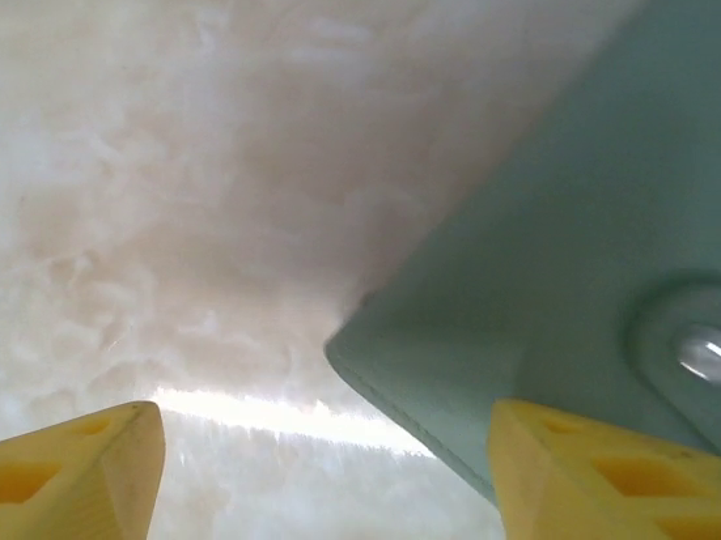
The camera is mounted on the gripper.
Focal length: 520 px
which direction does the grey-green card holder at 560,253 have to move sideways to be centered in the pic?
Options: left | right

left

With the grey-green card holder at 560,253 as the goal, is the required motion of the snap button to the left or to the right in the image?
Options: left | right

left

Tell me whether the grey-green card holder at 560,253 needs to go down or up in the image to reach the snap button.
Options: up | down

down

